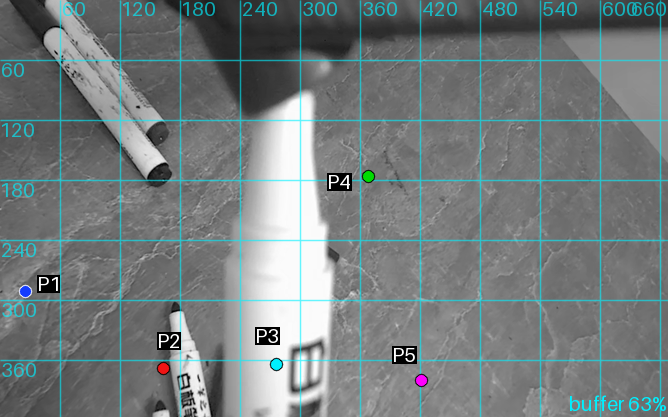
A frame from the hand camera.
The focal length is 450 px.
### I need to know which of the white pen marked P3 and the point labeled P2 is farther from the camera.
The point labeled P2.

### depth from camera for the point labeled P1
0.178 meters.

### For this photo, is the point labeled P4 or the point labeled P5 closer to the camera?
The point labeled P5.

